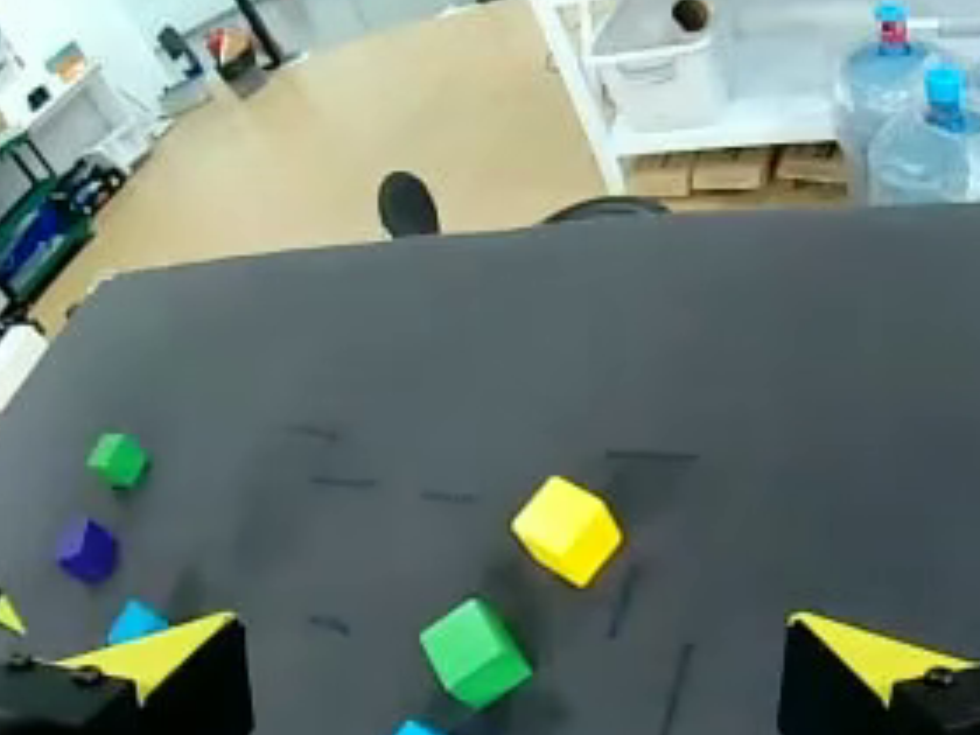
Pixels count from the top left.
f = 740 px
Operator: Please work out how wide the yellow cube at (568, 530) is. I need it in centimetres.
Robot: 4.2 cm
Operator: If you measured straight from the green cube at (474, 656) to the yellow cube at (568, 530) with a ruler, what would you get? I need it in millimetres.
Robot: 64 mm
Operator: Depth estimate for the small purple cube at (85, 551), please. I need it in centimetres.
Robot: 42.0 cm
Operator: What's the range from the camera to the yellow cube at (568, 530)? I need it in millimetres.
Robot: 298 mm
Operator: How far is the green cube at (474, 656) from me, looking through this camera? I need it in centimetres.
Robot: 27.5 cm
